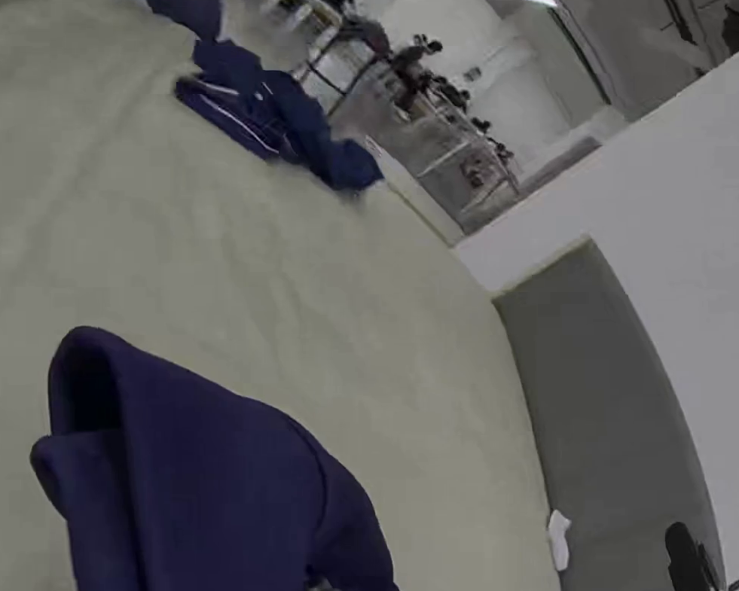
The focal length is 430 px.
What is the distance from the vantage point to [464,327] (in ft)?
2.984

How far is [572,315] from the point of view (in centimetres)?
115.8

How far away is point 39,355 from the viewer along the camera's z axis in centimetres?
23.1

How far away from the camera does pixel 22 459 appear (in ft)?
0.601

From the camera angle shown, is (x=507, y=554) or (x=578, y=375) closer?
(x=507, y=554)

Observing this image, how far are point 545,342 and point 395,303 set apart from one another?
67.3 centimetres

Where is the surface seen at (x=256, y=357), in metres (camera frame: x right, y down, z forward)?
(-0.107, 0.058, 0.394)

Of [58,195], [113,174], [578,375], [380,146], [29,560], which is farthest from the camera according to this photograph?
[380,146]

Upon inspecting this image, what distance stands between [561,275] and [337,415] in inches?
40.90

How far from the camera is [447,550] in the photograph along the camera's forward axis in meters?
0.458

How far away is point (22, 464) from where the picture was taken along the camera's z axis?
18.1cm

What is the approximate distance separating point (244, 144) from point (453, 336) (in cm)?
50.4

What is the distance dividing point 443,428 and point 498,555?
0.213 meters

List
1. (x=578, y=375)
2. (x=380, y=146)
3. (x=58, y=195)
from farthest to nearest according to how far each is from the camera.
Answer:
(x=380, y=146)
(x=578, y=375)
(x=58, y=195)

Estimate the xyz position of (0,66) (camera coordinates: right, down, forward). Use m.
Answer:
(-0.422, -0.330, 0.360)

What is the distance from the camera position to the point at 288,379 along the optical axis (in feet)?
1.345

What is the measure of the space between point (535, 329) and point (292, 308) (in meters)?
0.942

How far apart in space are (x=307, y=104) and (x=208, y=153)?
306 millimetres

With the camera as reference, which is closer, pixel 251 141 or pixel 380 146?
pixel 251 141

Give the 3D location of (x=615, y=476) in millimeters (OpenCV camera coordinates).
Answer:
(593, 364, 848)

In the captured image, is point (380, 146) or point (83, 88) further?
point (380, 146)

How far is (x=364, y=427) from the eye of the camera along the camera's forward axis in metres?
0.458

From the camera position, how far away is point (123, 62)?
1.859 ft
